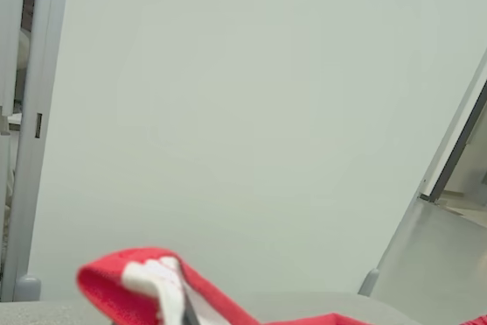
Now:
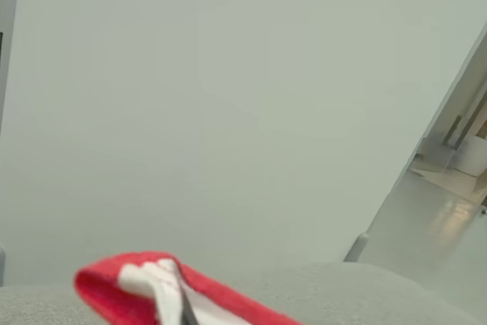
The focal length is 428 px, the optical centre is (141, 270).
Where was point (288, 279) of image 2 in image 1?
[265, 300]
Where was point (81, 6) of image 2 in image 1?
[102, 89]
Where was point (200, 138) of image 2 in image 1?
[206, 186]
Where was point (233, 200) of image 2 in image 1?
[239, 238]
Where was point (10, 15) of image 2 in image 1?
[48, 99]
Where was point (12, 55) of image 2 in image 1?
[49, 128]
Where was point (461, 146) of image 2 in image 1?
out of view
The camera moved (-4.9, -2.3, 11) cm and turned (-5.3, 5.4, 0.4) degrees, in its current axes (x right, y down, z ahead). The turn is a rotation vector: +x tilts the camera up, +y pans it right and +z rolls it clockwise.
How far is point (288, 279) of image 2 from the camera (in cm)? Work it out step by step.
Match in image 1: (265, 300)
Lens distortion: small
With the camera's turn undone = (265, 300) rotated by (5.3, -5.4, -0.4) degrees = (222, 259)
Parallax in x = 222 - 288 = -66 px
Pixels from centre = 222 - 141 = 81 px
Depth = (focal length × move right - pixels from centre × move ahead) / parallax = (428 × (-4.9) - 81 × 11) / (-66) = (-2097.2 - 891) / (-66) = -2988.2 / (-66) = 45.3 cm
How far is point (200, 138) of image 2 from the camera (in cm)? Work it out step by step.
Match in image 1: (206, 186)
Lens distortion: small
With the camera's turn undone = (206, 186) rotated by (5.3, -5.4, -0.4) degrees = (165, 145)
Parallax in x = 165 - 200 = -35 px
Pixels from centre = 165 - 141 = 24 px
Depth = (focal length × move right - pixels from centre × move ahead) / parallax = (428 × (-4.9) - 24 × 11) / (-35) = (-2097.2 - 264) / (-35) = -2361.2 / (-35) = 67.5 cm
